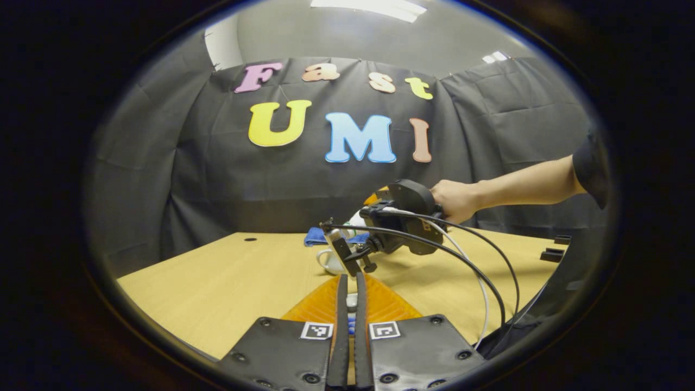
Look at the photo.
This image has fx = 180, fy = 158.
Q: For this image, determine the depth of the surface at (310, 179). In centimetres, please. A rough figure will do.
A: Depth: 83 cm.
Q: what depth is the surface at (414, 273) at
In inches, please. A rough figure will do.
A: That's 15 in.
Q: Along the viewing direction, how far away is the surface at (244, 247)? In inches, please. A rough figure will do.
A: 23 in from the camera.
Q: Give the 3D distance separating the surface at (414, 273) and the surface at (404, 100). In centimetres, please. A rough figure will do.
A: Roughly 113 cm.
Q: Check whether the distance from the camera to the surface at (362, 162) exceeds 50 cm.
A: Yes.
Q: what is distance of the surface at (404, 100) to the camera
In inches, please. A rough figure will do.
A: Maybe 37 in.
